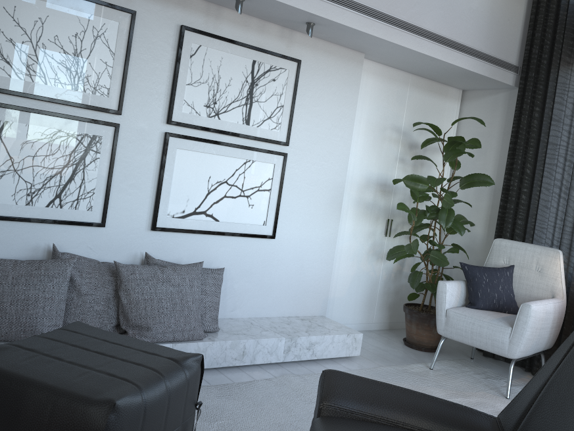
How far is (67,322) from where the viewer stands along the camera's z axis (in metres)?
2.69

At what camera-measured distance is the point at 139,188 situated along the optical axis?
3.01 metres

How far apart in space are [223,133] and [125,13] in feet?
2.63

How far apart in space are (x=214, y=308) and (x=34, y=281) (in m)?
0.93

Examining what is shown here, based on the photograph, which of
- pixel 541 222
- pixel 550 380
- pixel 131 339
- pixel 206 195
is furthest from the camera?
pixel 541 222

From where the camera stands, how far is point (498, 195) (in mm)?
4225

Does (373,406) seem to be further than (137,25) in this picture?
No

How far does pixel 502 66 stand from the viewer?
168 inches

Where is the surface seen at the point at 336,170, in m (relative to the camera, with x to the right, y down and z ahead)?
(0.32, -0.29, 3.76)

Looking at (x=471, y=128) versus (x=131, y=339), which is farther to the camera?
(x=471, y=128)

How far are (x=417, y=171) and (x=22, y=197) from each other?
2779 millimetres

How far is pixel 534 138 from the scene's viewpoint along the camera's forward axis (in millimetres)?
3877

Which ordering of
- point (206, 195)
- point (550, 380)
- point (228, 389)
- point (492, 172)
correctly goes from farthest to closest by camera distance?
1. point (492, 172)
2. point (206, 195)
3. point (228, 389)
4. point (550, 380)

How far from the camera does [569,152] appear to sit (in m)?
3.65

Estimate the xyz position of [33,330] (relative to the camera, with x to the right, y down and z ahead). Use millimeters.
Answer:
(-1082, 489, 2515)

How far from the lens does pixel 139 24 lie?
2.88 m

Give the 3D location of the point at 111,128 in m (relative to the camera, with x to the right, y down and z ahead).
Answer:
(-0.87, -0.43, 2.86)

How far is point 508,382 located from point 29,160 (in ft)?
8.93

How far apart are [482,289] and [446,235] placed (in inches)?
26.0

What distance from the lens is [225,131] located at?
3223mm

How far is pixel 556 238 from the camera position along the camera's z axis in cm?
368

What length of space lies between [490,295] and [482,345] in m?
0.33

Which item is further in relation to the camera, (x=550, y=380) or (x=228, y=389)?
(x=228, y=389)
